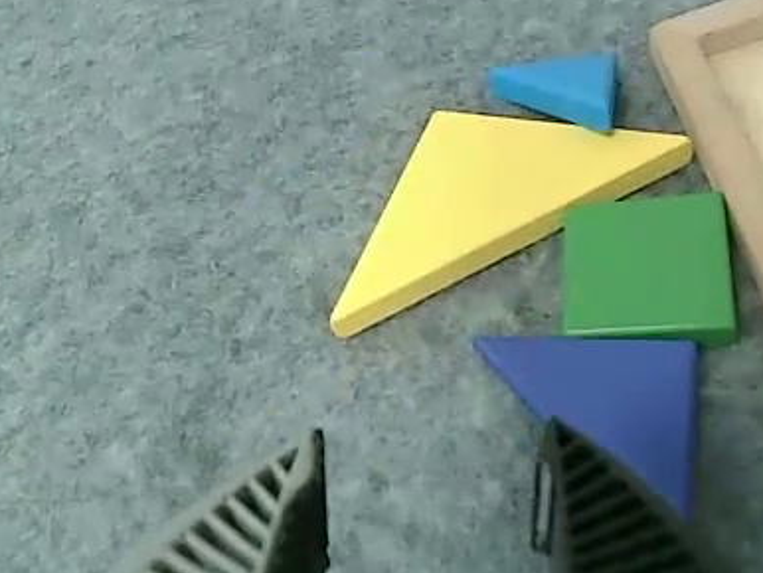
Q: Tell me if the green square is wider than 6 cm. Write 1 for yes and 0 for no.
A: 0
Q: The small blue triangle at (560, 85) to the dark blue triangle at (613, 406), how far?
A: 8.5 cm
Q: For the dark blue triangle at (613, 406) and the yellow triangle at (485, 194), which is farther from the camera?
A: The yellow triangle
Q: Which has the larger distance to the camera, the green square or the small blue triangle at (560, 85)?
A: The small blue triangle
